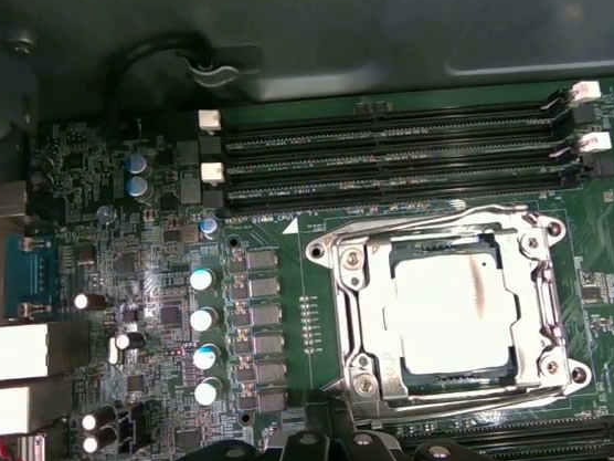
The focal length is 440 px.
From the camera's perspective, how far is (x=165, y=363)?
16.3 cm

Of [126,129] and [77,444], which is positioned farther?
[126,129]

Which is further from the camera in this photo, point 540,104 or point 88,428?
point 540,104

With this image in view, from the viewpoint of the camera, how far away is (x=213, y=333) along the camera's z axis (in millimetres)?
165

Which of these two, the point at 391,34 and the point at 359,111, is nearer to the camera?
the point at 391,34

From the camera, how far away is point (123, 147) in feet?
0.581

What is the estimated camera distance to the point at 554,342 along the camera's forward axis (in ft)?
0.529

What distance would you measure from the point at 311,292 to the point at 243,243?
3.3 cm

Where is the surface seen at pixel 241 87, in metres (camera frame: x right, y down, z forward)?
(-0.026, -0.057, 0.175)

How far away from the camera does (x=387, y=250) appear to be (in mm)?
165

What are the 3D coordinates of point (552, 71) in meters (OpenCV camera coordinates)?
(0.100, -0.065, 0.179)

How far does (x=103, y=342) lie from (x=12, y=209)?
0.189 ft

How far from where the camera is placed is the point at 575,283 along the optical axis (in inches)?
6.71

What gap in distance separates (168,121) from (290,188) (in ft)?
0.191

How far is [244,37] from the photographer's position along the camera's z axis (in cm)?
14.5

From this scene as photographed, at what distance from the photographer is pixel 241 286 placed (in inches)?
6.56

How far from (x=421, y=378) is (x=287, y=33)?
129 millimetres

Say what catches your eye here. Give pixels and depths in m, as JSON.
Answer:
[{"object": "cpu cover", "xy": [357, 300], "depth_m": 0.163}]
